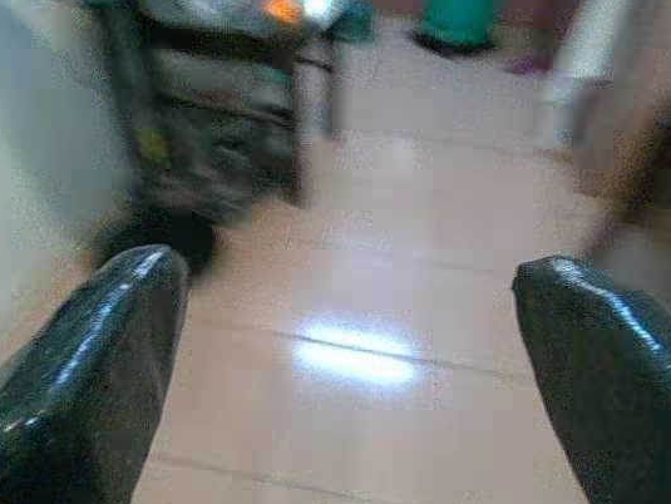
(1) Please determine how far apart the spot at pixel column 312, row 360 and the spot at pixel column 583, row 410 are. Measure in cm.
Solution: 94.4 centimetres
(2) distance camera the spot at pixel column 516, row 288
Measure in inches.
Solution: 3.9 inches
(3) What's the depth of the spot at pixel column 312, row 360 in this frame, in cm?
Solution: 99.9 centimetres
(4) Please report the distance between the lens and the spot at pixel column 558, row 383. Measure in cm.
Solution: 8.5 centimetres
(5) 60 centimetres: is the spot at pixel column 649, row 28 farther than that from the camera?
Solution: yes
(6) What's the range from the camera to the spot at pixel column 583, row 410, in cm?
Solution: 7.8 centimetres
